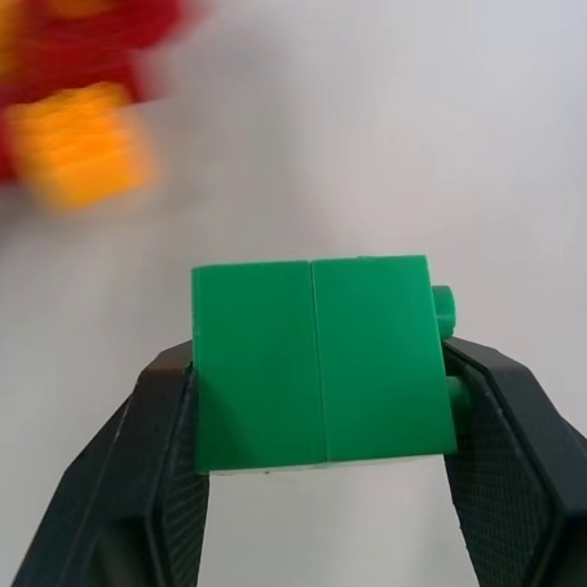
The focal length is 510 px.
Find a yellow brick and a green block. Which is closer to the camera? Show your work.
Yellow brick: pixel (80, 154), depth ≈ 14.9 cm
Green block: pixel (379, 345), depth ≈ 8.1 cm
Compare the depths: 8.1 < 14.9
Closer to the camera: green block
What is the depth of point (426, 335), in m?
0.082
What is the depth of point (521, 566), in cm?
6.4
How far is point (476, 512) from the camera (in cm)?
7.8
